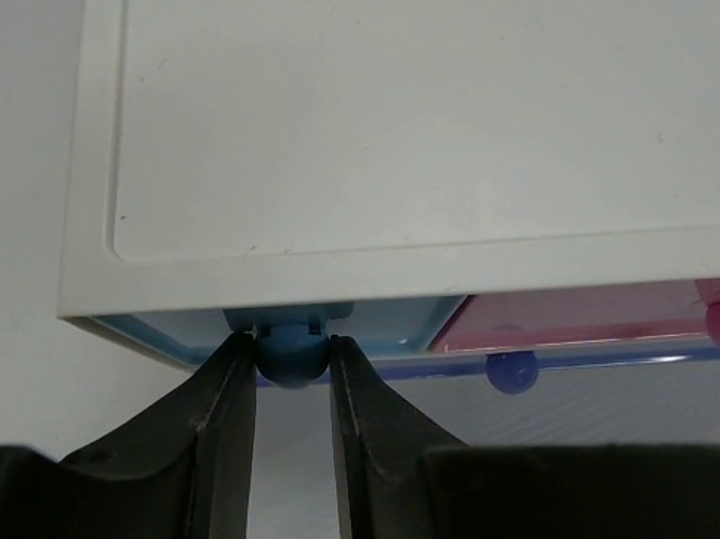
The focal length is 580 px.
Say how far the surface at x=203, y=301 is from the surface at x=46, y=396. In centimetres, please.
around 19.4 centimetres
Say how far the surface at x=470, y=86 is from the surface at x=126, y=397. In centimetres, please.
around 20.7 centimetres
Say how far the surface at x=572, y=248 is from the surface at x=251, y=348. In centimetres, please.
around 7.2 centimetres
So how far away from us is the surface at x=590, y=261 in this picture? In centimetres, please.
around 10.4 centimetres
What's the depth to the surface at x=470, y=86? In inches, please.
around 4.5 inches
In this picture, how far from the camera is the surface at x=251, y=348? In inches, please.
around 5.2 inches
